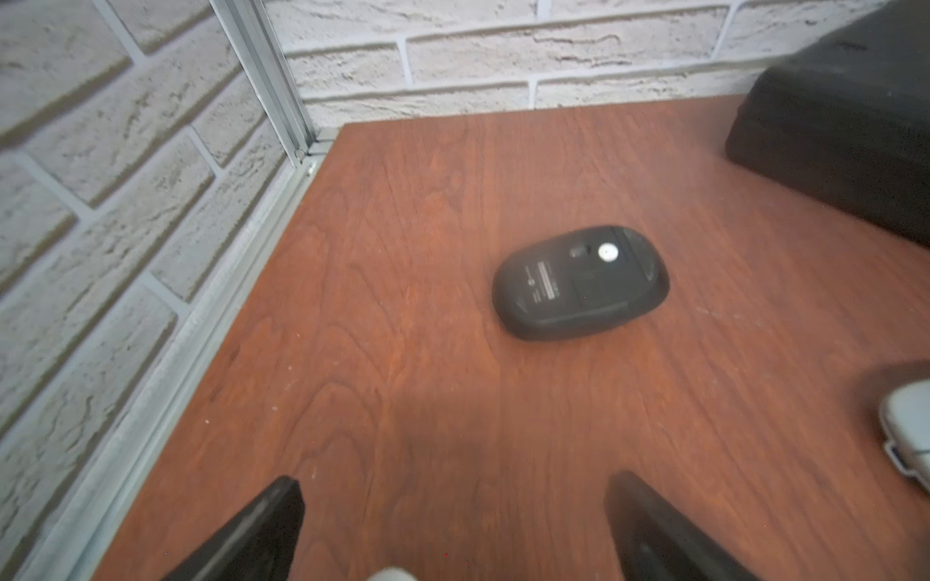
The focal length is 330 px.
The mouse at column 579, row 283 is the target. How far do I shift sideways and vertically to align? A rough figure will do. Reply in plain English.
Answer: For a straight-on approach to the mouse at column 579, row 283, shift the end effector 7 centimetres right and 1 centimetre up.
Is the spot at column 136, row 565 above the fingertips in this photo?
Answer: No.
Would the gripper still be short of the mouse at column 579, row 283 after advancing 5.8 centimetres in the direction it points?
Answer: yes
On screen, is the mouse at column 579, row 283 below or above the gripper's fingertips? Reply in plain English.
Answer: The mouse at column 579, row 283 appears above the gripper's fingertips in the image.
